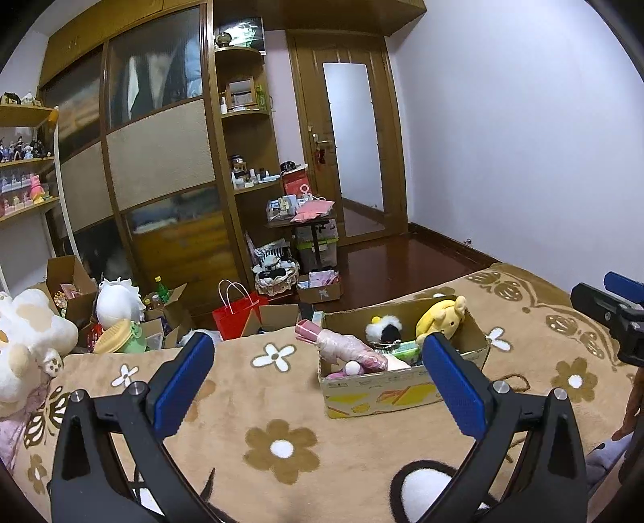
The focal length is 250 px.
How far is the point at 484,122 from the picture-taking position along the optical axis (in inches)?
44.54

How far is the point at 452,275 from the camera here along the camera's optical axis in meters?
1.546

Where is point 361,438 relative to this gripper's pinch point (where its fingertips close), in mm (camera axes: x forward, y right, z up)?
(163, 62, -221)

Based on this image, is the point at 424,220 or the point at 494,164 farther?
the point at 424,220

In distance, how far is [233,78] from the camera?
1163 millimetres

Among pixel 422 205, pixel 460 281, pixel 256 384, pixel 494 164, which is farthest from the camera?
pixel 422 205

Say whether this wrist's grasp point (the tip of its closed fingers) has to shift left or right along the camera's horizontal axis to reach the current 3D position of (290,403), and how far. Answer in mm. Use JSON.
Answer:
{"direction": "left", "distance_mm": 49}

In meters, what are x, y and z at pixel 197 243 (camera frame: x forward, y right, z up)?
(1.365, -0.731, 0.115)

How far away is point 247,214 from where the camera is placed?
1.509 meters

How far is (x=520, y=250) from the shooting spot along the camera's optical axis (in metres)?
1.158

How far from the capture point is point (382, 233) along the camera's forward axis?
2.300m

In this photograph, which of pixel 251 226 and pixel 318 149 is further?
pixel 318 149

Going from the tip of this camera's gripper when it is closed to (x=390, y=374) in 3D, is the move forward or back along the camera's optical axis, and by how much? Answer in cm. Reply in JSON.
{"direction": "forward", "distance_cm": 14.9}

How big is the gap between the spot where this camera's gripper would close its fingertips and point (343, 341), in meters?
0.196

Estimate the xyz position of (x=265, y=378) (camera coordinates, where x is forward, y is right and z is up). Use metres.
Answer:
(0.430, -0.102, -0.220)

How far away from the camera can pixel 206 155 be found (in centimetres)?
112.7

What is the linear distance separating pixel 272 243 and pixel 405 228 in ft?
4.515

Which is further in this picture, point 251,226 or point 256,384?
point 251,226

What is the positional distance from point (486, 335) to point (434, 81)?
188.4 centimetres

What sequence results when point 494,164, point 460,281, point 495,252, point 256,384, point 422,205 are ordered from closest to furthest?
point 256,384 → point 460,281 → point 494,164 → point 495,252 → point 422,205

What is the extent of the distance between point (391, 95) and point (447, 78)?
65.7 cm

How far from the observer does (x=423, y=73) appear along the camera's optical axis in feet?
4.692

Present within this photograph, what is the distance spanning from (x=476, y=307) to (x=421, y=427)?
33.2 cm

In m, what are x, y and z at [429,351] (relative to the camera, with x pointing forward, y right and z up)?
(0.100, 0.050, -0.040)

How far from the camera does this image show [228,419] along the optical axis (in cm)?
34.1

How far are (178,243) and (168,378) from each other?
4.939 feet

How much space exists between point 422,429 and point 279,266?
120.8 centimetres
